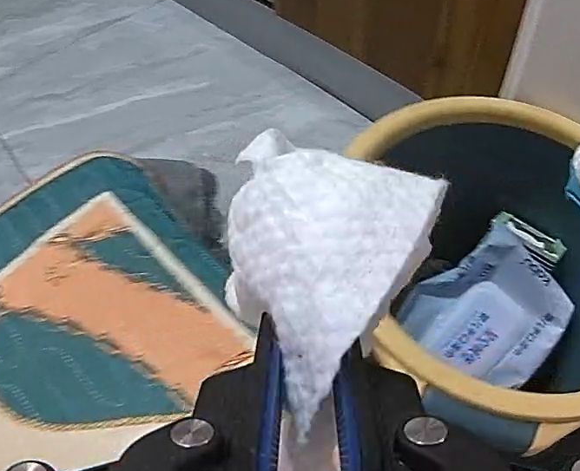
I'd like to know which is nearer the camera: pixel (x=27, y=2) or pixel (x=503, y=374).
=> Pixel (x=503, y=374) is the nearer one.
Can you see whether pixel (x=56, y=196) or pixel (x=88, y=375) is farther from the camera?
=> I think pixel (x=56, y=196).
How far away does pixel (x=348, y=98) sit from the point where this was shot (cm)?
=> Around 77.9 centimetres.
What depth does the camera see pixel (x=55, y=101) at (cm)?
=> Somewhere near 81.1 centimetres.
